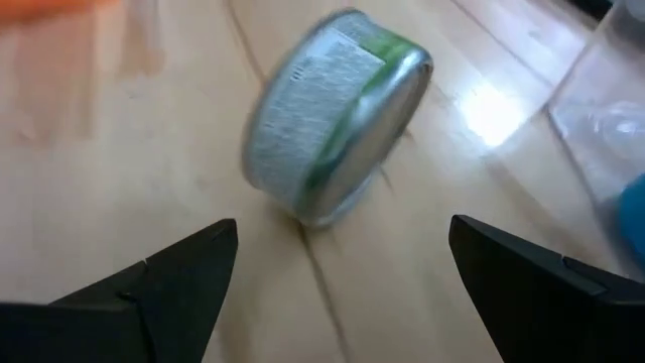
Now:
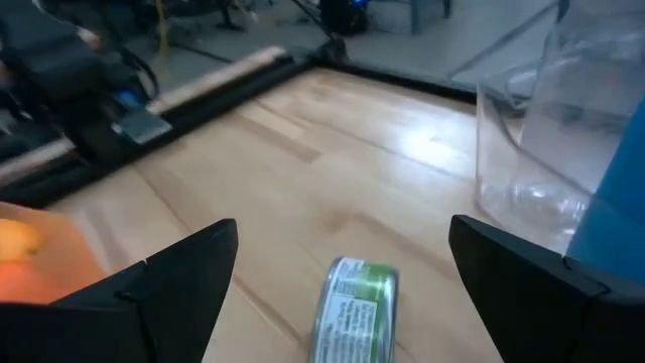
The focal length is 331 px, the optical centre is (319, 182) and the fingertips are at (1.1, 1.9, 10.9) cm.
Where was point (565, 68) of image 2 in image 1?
out of view
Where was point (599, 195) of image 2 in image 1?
out of view
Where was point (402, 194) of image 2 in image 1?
[473, 67]
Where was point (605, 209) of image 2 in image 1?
out of view
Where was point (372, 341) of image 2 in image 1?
[352, 98]
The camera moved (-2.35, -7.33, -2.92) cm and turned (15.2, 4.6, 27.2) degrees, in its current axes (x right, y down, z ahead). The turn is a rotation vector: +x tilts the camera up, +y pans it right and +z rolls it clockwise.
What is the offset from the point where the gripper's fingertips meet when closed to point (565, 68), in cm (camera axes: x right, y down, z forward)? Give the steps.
Same point in image 1: out of view, so can't triangulate
Estimated depth ≈ 19.6 cm
Right of the camera ≈ 14.8 cm
Down from the camera ≈ -6.9 cm
Offset = (right, down, depth) − fingertips = (14.8, -6.9, 19.6) − (1.1, 1.9, 10.9) = (13.7, -8.8, 8.7) cm
Would the fingertips close on that exact spot? no
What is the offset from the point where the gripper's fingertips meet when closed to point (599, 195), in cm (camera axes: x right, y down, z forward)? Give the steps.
Same point in image 1: out of view, so can't triangulate
Estimated depth ≈ 18.7 cm
Right of the camera ≈ 16.1 cm
Down from the camera ≈ 0.7 cm
Offset = (right, down, depth) − fingertips = (16.1, 0.7, 18.7) − (1.1, 1.9, 10.9) = (15.0, -1.2, 7.8) cm
Would the fingertips close on that exact spot? no
